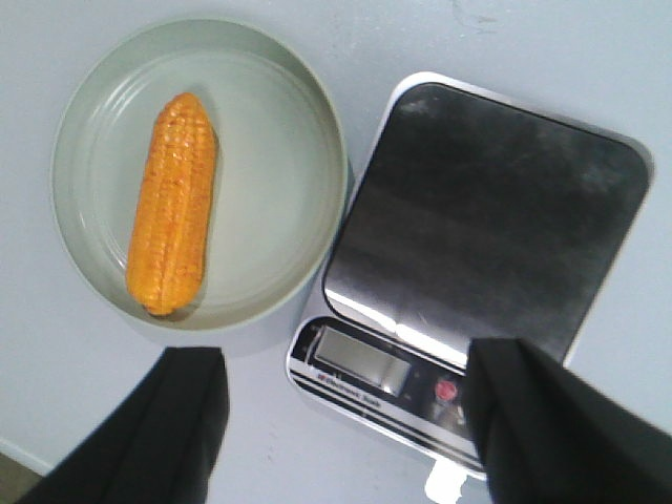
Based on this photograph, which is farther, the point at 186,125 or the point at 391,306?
the point at 186,125

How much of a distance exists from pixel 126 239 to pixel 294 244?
0.392ft

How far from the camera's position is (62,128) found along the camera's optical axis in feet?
1.120

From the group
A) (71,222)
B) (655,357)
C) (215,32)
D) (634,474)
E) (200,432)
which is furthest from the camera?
(71,222)

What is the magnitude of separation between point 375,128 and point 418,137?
0.048 meters

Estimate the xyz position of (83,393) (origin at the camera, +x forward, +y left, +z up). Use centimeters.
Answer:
(36.9, 17.7, -10.9)

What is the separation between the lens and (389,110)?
29.0 centimetres

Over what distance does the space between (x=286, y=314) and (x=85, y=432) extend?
0.564 feet

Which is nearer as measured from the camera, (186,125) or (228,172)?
(186,125)

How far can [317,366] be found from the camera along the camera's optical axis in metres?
0.311

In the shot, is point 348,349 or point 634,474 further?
point 348,349

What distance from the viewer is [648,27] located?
0.296 m

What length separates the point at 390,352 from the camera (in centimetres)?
30.1

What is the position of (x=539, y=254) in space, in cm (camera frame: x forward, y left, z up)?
(27.3, -10.8, -0.8)

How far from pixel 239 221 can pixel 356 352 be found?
0.114m

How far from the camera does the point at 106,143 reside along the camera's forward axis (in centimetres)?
35.5

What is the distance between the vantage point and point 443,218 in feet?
0.926

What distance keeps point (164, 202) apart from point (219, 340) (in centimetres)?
10.1

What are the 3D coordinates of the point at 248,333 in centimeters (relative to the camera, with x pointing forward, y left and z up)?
(34.5, 5.6, -6.2)

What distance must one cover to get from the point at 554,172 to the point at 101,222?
28.7cm

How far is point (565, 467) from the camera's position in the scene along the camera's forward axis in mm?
78

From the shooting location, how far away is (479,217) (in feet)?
0.914

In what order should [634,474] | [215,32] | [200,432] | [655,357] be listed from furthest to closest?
[215,32] > [655,357] > [200,432] > [634,474]
